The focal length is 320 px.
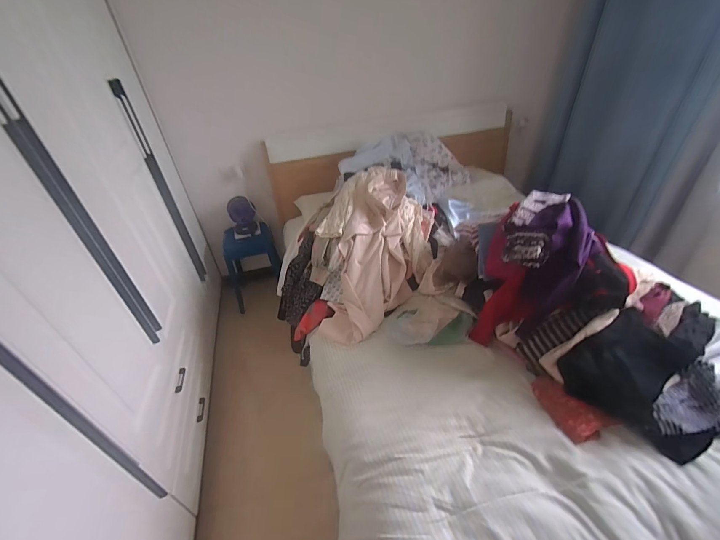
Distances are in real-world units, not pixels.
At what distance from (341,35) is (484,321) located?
6.853 feet

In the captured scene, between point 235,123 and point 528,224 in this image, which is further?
point 235,123

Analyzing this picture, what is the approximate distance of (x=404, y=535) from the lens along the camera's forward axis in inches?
28.15

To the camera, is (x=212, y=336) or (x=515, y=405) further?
(x=212, y=336)

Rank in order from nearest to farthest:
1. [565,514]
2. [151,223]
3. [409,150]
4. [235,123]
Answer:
[565,514]
[151,223]
[409,150]
[235,123]

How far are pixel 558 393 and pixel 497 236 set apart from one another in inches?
20.23

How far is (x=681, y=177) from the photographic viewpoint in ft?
5.129

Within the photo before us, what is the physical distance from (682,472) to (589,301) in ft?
1.453

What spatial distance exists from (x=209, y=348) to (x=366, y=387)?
3.539 ft

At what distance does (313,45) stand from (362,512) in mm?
2471

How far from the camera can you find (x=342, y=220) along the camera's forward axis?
55.82 inches

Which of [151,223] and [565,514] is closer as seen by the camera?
[565,514]

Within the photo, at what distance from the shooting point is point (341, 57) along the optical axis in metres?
2.288

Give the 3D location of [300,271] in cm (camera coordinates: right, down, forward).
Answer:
(-26.9, 0.5, 147.2)

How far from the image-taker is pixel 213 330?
191.3 cm

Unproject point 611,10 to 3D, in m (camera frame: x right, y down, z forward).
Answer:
(1.297, -1.336, 1.668)

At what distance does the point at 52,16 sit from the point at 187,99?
94.9cm

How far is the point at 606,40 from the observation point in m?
1.729

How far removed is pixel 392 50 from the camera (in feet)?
7.534

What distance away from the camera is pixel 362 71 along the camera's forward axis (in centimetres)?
235.6

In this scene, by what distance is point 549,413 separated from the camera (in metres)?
0.944

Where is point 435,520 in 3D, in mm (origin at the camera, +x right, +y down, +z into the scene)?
(173, 572, 739)

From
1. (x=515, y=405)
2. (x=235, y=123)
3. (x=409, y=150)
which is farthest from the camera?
(x=235, y=123)
